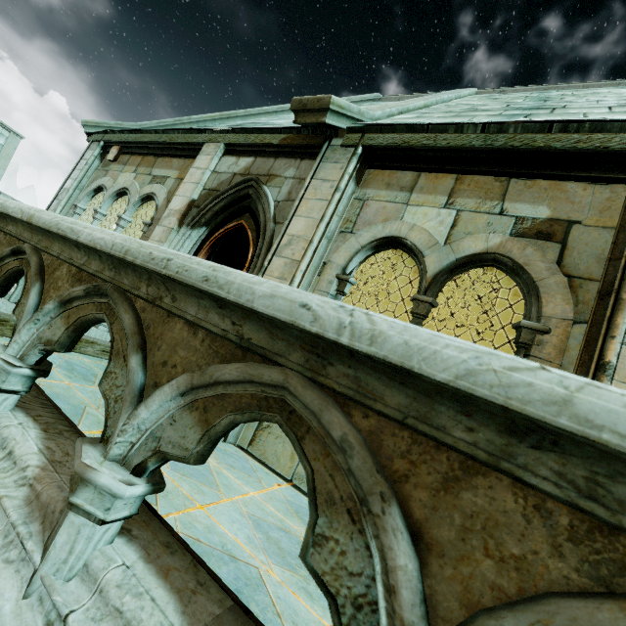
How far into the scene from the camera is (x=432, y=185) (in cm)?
361

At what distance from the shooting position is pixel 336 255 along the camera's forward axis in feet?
12.5

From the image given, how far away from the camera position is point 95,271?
1.42 m

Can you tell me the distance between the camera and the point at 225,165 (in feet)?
17.1

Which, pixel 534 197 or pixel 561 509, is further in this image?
pixel 534 197

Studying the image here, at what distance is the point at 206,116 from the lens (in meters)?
8.56

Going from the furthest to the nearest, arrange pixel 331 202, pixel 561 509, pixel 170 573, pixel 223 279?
1. pixel 331 202
2. pixel 170 573
3. pixel 223 279
4. pixel 561 509

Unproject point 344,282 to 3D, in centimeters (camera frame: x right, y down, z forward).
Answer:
(37, -36, 365)

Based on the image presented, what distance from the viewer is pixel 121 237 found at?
1258mm

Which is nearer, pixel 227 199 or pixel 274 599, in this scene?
pixel 274 599

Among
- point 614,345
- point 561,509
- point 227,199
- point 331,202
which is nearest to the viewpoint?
point 561,509

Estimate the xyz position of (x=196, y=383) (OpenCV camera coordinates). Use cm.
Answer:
(-36, 22, 97)

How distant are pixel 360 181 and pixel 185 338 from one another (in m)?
3.60

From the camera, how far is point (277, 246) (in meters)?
4.02

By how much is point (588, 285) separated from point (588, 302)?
0.16 meters

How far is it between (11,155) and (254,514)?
3542 cm

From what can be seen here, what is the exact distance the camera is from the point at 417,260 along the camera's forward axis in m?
3.42

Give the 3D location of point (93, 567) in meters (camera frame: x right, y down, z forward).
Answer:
(-0.67, 0.77, 0.95)

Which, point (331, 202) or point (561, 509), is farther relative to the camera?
point (331, 202)

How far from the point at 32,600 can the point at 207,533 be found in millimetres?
1026

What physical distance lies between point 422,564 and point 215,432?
61 centimetres

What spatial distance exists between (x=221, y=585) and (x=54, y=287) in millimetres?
1592

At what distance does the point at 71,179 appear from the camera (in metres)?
7.50
